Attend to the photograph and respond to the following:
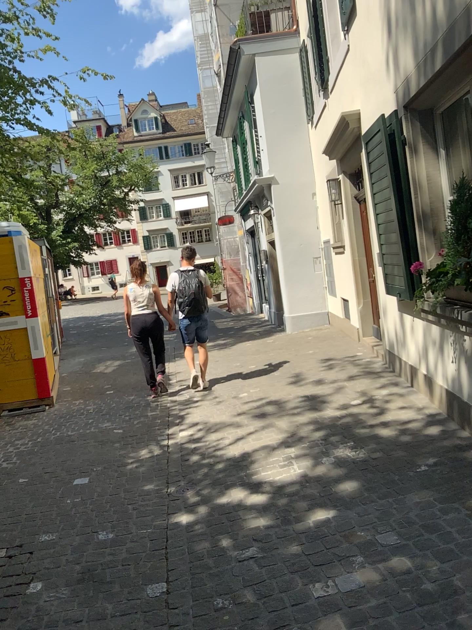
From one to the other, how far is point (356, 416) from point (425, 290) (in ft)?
3.85

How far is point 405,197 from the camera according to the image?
418 cm

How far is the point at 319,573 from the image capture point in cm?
237

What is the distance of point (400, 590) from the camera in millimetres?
2156

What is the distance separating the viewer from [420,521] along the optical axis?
262 centimetres

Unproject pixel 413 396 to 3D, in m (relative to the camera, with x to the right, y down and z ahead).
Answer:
(1.54, 0.72, 4.58)

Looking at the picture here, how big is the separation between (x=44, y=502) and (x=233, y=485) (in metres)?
1.33

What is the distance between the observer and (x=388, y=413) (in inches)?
168

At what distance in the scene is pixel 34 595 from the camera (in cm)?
255

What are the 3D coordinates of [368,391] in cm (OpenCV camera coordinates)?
(125, 74, 499)

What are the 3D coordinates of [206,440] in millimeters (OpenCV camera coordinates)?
(-258, 1080, 4453)

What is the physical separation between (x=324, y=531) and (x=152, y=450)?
2.05 meters

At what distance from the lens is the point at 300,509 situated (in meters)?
2.98

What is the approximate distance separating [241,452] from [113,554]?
140 cm

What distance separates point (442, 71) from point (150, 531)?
331 cm

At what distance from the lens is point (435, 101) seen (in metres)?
3.80

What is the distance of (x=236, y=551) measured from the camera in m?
2.68

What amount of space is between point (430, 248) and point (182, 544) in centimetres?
287
